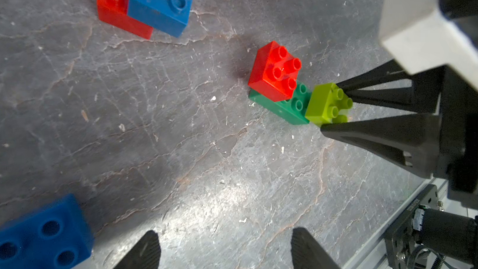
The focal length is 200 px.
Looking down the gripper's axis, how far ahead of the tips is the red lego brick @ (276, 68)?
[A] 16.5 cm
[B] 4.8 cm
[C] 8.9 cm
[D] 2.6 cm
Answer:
[C]
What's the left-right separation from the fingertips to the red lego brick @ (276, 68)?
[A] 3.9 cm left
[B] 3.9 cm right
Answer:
[B]
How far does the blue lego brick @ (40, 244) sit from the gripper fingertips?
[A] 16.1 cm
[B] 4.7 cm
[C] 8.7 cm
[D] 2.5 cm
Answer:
[C]
